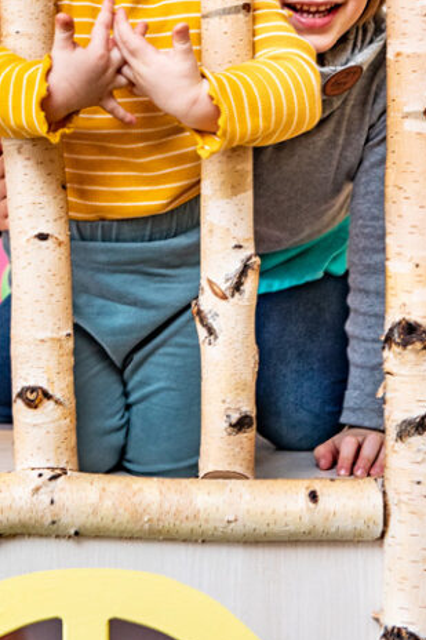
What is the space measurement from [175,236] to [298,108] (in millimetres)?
227

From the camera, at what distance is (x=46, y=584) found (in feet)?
3.76

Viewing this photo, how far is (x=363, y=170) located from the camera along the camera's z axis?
1368 millimetres

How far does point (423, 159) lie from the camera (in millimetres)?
1084

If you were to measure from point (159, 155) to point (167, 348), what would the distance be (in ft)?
0.57

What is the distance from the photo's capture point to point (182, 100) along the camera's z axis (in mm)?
1042

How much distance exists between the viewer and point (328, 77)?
1.30 meters

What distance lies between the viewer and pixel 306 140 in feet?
4.40

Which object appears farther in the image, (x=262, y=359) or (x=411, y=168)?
(x=262, y=359)

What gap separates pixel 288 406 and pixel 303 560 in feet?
0.76

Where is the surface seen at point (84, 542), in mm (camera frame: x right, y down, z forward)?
(-100, 171, 1143)

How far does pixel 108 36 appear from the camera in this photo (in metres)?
1.04

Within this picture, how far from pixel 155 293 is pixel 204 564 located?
252 mm

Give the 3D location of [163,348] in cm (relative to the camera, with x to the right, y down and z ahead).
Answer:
(-4, 2, 128)

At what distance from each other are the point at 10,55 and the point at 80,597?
0.42 m

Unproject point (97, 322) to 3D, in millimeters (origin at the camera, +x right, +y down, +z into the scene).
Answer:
(-102, 2, 1278)

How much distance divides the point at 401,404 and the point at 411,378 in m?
0.02

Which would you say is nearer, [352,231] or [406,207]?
[406,207]

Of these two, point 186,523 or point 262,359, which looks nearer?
point 186,523

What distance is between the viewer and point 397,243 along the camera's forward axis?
43.6 inches

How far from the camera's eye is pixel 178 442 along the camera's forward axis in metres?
1.27
